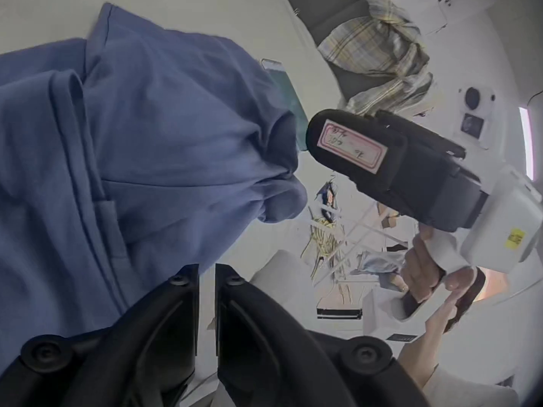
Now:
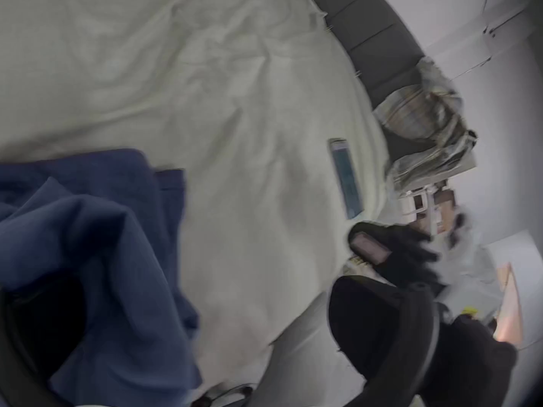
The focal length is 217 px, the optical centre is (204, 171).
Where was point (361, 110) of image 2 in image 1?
[302, 43]
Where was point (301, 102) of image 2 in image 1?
[211, 9]
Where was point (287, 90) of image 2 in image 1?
out of view
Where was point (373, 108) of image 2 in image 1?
[317, 44]
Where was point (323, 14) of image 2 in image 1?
out of view
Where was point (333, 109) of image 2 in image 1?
[261, 30]
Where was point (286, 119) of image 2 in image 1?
[183, 17]
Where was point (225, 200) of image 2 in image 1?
hidden
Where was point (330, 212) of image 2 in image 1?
hidden
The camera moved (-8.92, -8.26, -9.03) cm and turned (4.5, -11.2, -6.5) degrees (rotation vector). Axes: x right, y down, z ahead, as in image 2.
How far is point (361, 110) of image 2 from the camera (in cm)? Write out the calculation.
Match in image 1: (302, 43)
Lens distortion: too large to triangulate
Depth ≈ 51.9 cm
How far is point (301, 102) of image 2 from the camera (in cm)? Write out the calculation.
Match in image 1: (211, 9)
Lens distortion: too large to triangulate
Depth ≈ 35.8 cm
